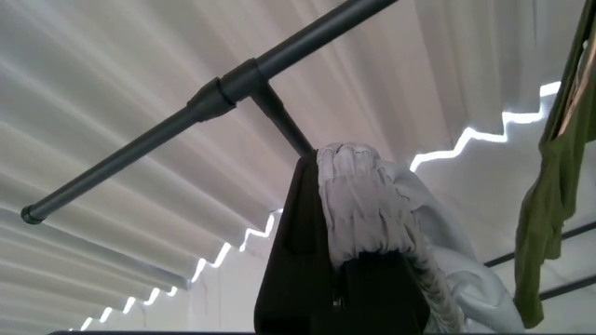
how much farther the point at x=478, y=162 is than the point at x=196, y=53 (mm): 383
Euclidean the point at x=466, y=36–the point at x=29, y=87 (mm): 1347
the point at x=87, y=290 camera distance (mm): 1557
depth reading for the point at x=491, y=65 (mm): 1076
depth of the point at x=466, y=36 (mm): 992
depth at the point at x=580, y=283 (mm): 906
